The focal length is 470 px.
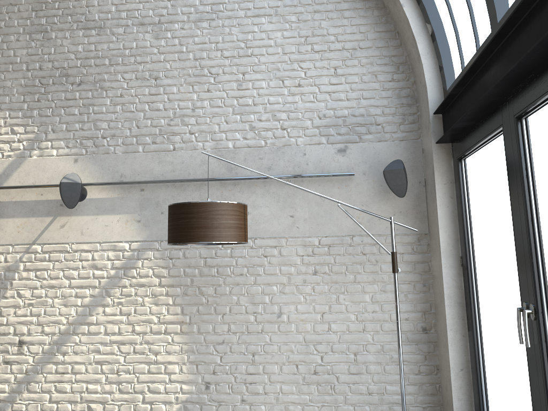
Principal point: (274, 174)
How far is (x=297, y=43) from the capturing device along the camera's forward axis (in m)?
4.26

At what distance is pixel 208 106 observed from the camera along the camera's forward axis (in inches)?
167

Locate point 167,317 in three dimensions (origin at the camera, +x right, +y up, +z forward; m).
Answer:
(-0.89, -1.20, 3.97)

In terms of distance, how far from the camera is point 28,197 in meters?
4.28

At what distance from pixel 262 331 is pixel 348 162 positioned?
1.57m

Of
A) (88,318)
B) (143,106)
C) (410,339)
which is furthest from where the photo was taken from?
(143,106)

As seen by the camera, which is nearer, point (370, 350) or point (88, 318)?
point (370, 350)

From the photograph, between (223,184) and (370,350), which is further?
(223,184)

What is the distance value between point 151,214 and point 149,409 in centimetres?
159

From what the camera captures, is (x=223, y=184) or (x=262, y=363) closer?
(x=262, y=363)

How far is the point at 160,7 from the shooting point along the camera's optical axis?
176 inches

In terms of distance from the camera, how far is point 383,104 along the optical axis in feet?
13.4

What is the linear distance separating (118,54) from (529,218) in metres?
3.67

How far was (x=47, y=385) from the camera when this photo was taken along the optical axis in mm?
3981

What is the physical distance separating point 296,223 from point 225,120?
3.64 ft

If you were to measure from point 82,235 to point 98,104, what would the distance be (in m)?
1.20

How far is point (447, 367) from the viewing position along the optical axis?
345 centimetres

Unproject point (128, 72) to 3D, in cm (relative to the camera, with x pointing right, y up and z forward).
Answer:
(-134, 95, 438)

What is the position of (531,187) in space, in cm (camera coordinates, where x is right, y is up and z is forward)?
(128, -6, 235)

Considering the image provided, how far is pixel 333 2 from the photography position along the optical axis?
4.29 meters

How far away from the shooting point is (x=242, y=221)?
3223 mm

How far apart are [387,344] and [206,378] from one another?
1.49 m

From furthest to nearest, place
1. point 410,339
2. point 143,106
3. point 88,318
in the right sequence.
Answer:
1. point 143,106
2. point 88,318
3. point 410,339
